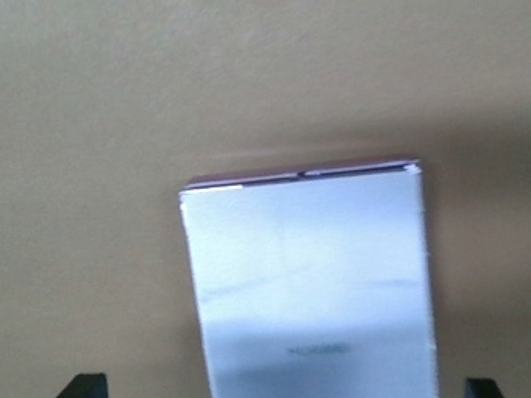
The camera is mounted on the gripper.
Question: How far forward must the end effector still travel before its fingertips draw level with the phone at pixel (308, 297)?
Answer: 2.5 cm from the fingertips.

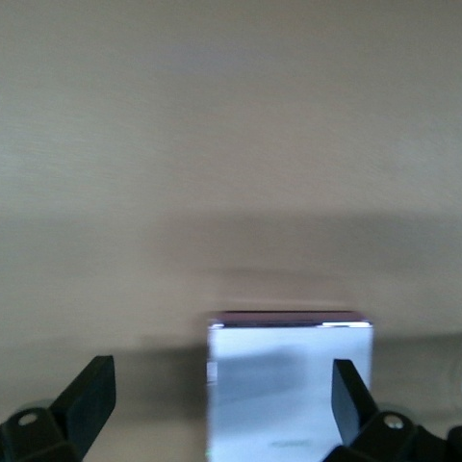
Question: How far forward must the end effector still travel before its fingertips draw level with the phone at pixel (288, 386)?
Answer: 0.9 cm from the fingertips.

